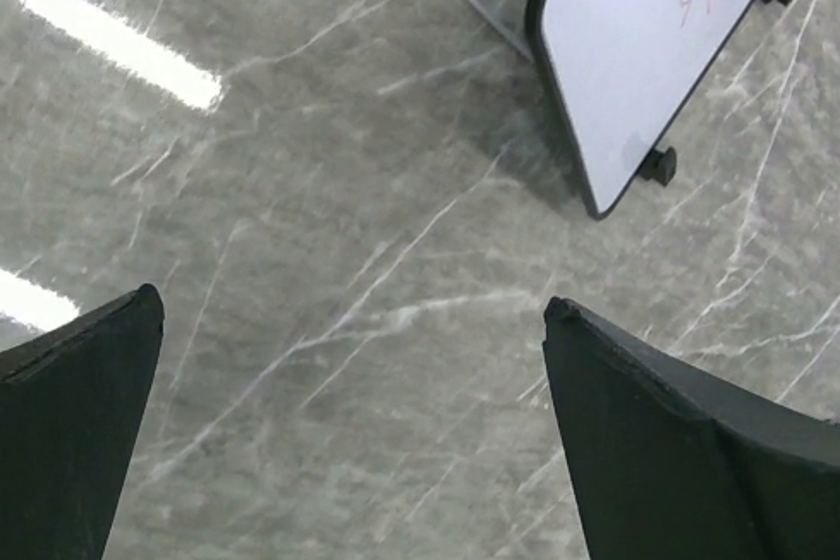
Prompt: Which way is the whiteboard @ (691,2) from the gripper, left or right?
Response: right

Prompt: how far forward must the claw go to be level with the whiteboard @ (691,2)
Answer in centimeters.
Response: 23.0

